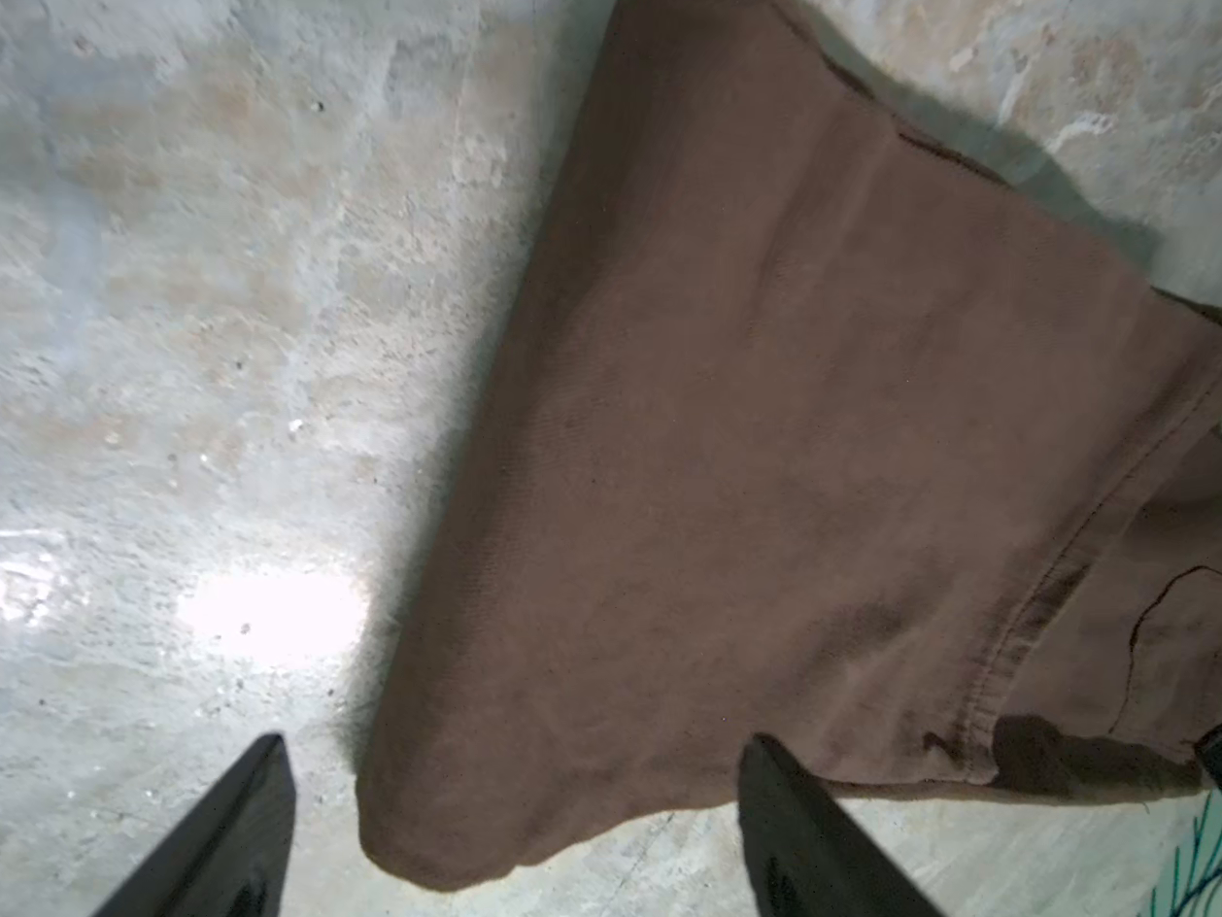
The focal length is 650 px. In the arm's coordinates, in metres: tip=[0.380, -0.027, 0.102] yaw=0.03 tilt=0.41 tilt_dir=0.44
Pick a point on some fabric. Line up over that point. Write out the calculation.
Fabric: pixel (849, 400)
Going straight down, the gripper lands at: (376, 484)
Gap right in the image ≈ 0.157 m
Gap up in the image ≈ 0.006 m
Image right, in the arm's axes = (cos(yaw), sin(yaw)) = (cos(0.03), sin(0.03)) = (1.000, 0.030)
Image up, in the arm's axes = (-sin(yaw), cos(yaw)) = (-0.030, 1.000)
Move = gap right × image right + gap up × image up = 0.157 × (1.000, 0.030) + 0.006 × (-0.030, 1.000) = (0.157, 0.011) m
Goal = tip + move = (0.380, -0.027) + (0.157, 0.011) = (0.537, -0.016) m
Length of the move = √(0.157² + 0.011²) = 0.157 m
Lined up to begin with (within 0.02 m)? 0.157 ≥ 0.02, so no
